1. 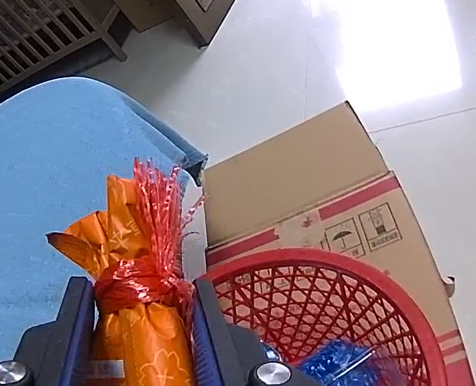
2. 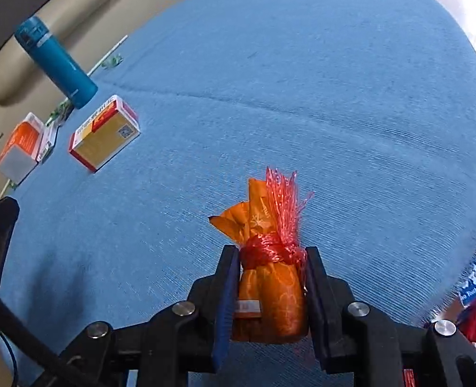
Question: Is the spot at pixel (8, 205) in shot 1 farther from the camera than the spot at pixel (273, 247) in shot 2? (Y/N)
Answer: Y.

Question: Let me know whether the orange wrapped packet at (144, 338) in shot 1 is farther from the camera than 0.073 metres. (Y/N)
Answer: Y.

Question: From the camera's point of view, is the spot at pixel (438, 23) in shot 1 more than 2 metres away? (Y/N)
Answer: N.

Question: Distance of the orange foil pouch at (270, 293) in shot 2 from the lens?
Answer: Approximately 0.094 metres.

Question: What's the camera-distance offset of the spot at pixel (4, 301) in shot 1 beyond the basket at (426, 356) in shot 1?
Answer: Approximately 0.132 metres.

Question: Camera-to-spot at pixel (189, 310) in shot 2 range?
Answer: Approximately 0.077 metres.

